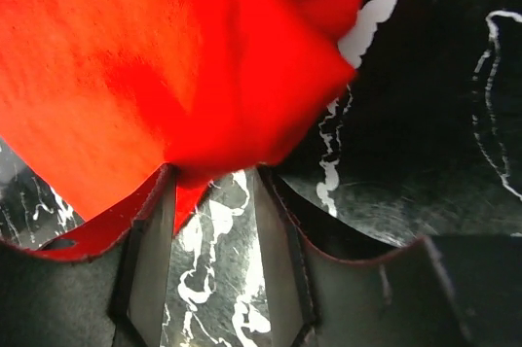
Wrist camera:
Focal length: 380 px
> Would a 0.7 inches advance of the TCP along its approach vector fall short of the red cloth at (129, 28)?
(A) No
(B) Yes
(B)
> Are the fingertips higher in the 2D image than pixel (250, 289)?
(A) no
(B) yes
(B)
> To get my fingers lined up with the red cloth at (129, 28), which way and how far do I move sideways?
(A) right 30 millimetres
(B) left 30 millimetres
(B)
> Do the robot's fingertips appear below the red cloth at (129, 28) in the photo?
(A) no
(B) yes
(B)
